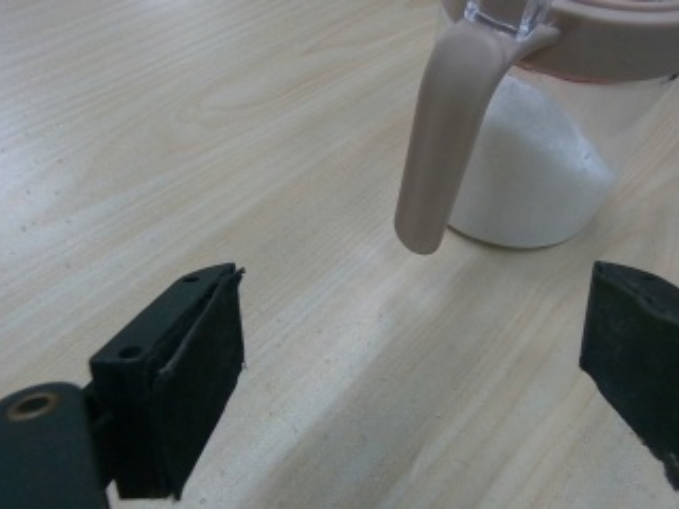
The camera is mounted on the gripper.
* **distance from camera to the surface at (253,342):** 0.16m.
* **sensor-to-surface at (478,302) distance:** 0.16m.
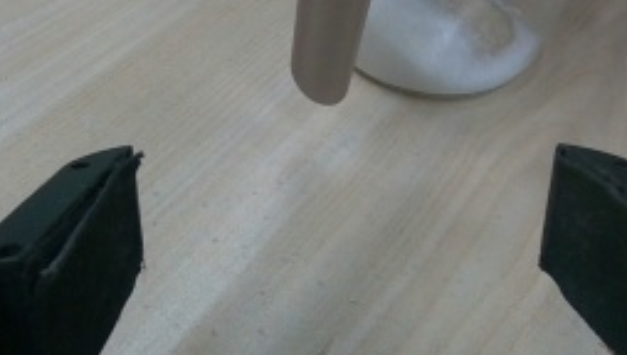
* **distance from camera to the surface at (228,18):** 0.19m.
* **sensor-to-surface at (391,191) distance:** 0.16m.
